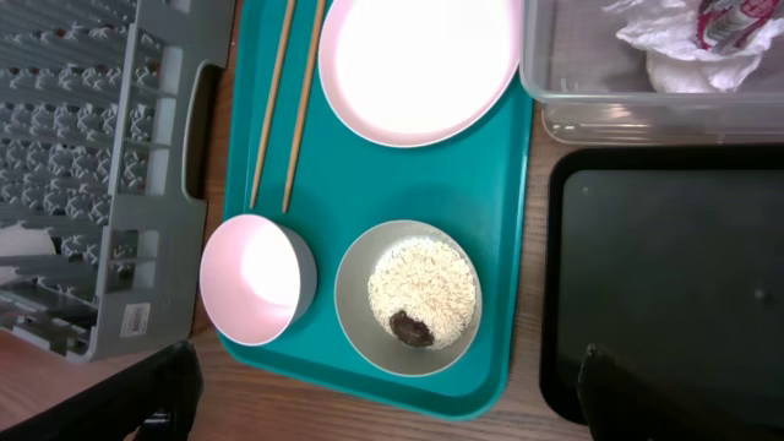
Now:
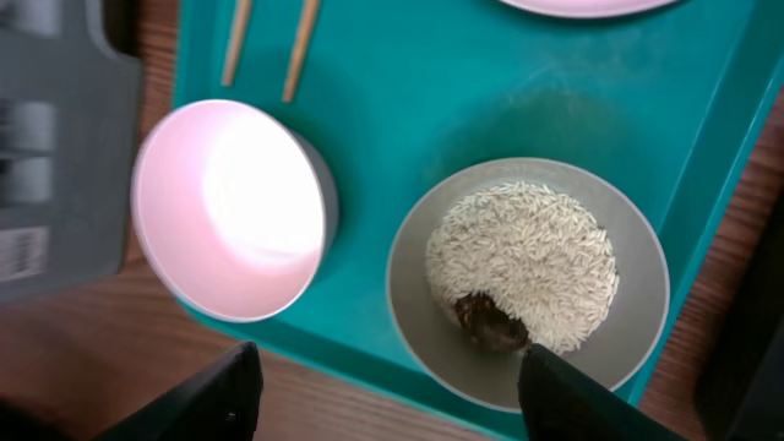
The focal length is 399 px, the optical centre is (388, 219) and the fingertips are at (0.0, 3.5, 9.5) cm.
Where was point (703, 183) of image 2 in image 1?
[509, 222]
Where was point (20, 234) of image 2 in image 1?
[137, 307]
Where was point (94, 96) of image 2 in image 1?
[180, 224]
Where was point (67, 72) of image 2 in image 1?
[167, 212]
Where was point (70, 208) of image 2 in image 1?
[163, 292]
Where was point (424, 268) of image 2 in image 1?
[368, 300]
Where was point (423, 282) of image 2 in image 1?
[368, 310]
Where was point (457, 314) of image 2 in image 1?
[390, 327]
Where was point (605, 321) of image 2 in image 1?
[473, 315]
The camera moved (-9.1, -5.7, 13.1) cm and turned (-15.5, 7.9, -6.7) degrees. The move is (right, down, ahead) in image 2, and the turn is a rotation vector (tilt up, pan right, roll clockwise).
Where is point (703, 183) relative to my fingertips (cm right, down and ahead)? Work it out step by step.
Same point in image 1: (509, 222)
Lens distortion: small
Corrected for the turn = (509, 222) rotated by (15.5, -7.9, 6.7) degrees = (459, 124)
Parallax in x = 459 - 703 = -244 px
Pixels from centre = 459 - 388 = 71 px
Depth = (focal length × move right - pixels from centre × move ahead) / parallax = (399 × (-9.1) - 71 × 13.1) / (-244) = (-3630.9 - 930.1) / (-244) = -4561 / (-244) = 18.7 cm
Right of the camera ≈ 15.0 cm
Down from the camera ≈ -1.7 cm
From the fingertips = (right, down, depth) - fingertips = (15.0, -1.7, 18.7) - (0.0, 3.5, 9.5) = (15.0, -5.2, 9.2) cm
Would closing now pinch that exact spot? no
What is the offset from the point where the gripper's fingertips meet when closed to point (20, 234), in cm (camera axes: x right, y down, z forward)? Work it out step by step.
Same point in image 1: (137, 307)
Lens distortion: small
Corrected for the turn = (137, 307) rotated by (15.5, -7.9, 6.7) degrees = (53, 165)
Parallax in y = 165 - 234 = -69 px
Pixels from centre = 165 - 219 = -54 px
Depth = (focal length × move down - pixels from centre × move ahead) / parallax = (399 × (-5.7) - (-54) × 13.1) / (-69) = (-2274.3 - (-707.4)) / (-69) = -1566.9 / (-69) = 22.7 cm
Right of the camera ≈ -21.2 cm
Down from the camera ≈ 0.9 cm
From the fingertips = (right, down, depth) - fingertips = (-21.2, 0.9, 22.7) - (0.0, 3.5, 9.5) = (-21.2, -2.6, 13.2) cm
Would closing now pinch that exact spot? no
